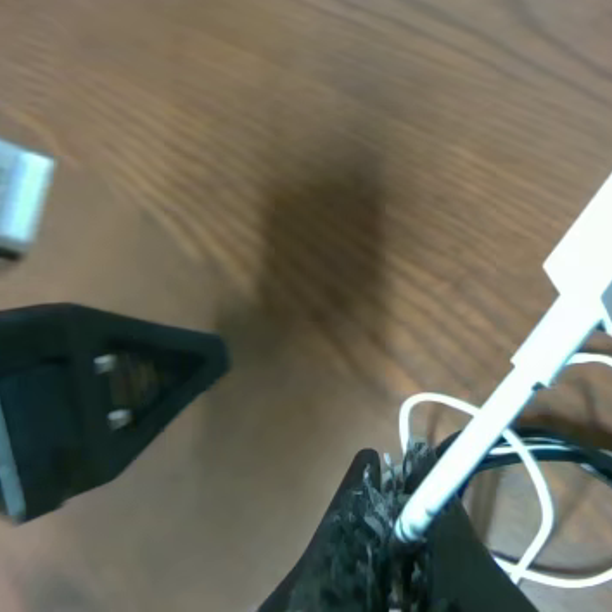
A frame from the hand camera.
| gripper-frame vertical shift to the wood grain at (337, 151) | Up: 0.01 m. |
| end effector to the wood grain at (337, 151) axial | 0.29 m. |
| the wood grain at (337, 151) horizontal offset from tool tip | Left: 0.03 m. |
